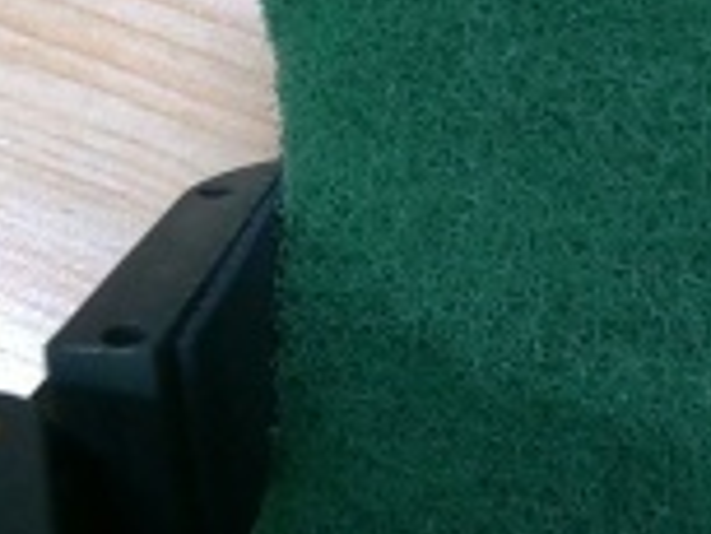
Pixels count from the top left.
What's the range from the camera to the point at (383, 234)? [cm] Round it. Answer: From where the picture was taken, the point at (383, 234) is about 8 centimetres away.
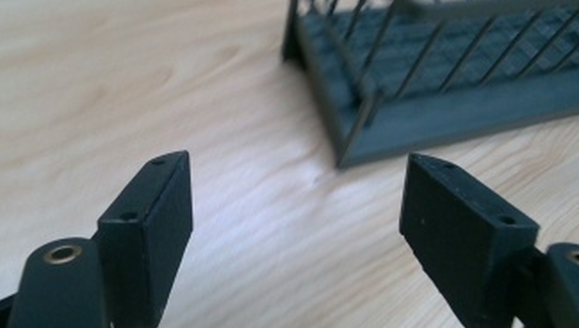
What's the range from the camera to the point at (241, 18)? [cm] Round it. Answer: From where the picture was taken, the point at (241, 18) is about 28 centimetres away.
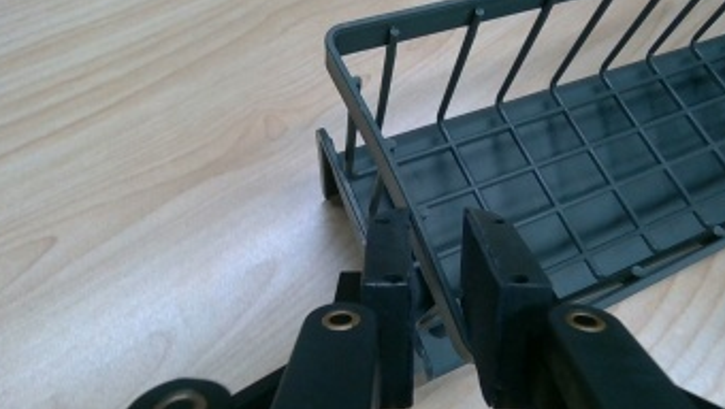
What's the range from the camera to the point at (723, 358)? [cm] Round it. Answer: From where the picture was taken, the point at (723, 358) is about 20 centimetres away.
